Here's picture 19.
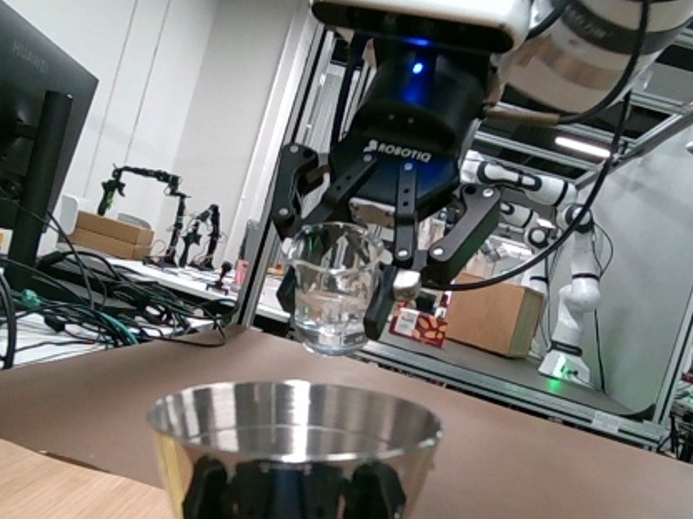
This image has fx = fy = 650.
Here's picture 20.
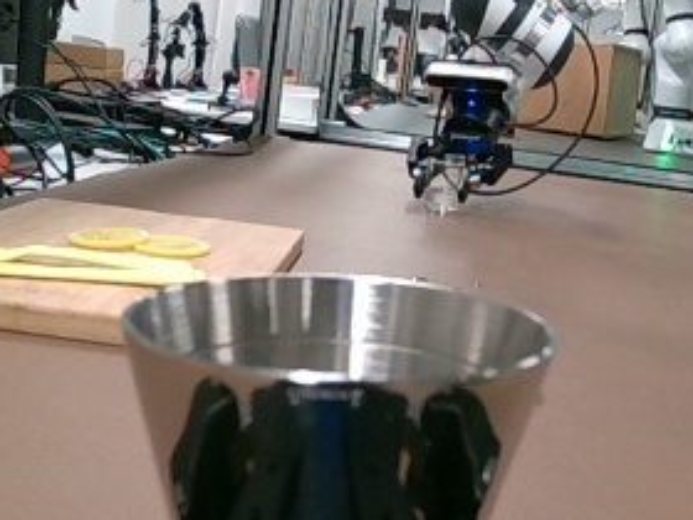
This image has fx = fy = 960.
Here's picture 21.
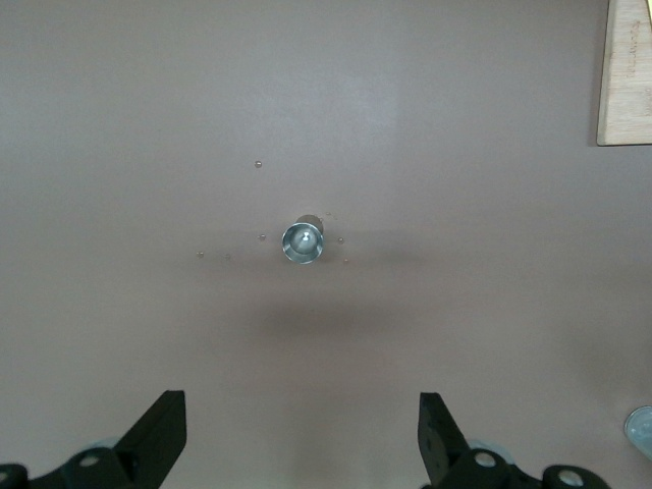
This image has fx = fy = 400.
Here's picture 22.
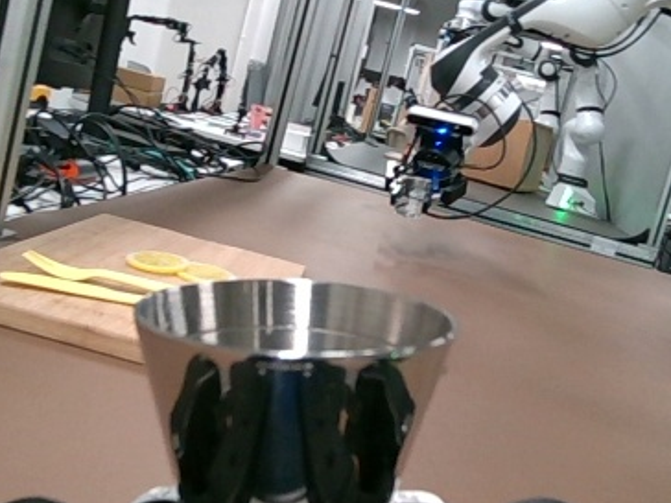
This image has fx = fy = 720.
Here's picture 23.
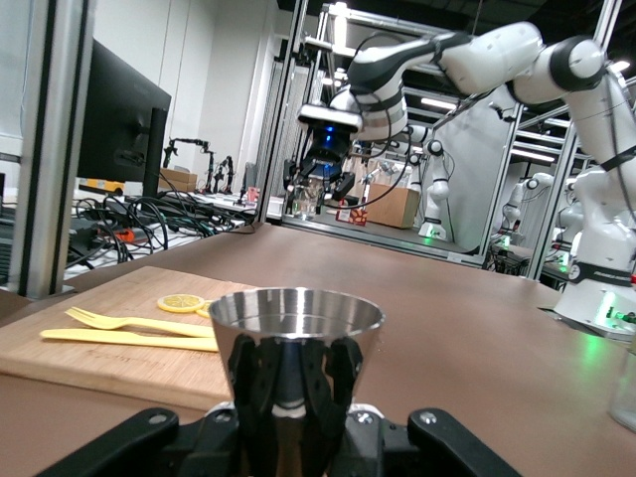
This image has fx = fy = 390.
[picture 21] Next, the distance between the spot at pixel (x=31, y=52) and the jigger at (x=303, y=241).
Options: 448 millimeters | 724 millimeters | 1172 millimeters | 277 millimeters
448 millimeters
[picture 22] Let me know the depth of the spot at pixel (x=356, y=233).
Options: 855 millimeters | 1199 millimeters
1199 millimeters
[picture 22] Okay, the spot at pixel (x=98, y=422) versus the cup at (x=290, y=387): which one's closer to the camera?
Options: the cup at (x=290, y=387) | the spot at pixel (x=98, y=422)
the cup at (x=290, y=387)
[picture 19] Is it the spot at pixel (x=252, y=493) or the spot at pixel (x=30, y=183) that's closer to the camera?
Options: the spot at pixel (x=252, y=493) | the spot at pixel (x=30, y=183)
the spot at pixel (x=252, y=493)
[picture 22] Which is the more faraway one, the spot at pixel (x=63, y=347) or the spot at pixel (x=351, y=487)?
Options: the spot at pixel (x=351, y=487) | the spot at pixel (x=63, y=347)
the spot at pixel (x=63, y=347)
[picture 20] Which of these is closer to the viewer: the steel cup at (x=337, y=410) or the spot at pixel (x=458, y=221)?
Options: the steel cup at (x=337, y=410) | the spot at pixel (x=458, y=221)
the steel cup at (x=337, y=410)
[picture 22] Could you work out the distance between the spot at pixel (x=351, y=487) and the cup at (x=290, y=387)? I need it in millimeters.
17 millimeters.
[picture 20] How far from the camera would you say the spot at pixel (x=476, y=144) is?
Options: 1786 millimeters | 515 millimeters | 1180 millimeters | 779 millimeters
1180 millimeters
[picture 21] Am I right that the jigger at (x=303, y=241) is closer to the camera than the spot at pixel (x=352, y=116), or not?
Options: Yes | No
Yes
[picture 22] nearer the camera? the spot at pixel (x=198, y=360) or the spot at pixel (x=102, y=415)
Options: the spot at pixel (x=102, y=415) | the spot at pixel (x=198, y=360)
the spot at pixel (x=198, y=360)
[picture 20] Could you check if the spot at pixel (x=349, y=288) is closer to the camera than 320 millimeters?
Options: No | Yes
Yes
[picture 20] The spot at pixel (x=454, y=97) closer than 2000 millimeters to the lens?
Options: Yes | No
Yes
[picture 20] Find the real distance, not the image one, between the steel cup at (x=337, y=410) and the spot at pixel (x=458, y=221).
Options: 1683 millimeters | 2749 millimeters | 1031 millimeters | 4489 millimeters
1031 millimeters
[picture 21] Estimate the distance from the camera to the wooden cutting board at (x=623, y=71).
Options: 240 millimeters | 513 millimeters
513 millimeters
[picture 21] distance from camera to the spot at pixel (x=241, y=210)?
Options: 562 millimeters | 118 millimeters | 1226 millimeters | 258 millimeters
562 millimeters
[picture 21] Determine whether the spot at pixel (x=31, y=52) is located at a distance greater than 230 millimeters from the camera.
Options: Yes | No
Yes
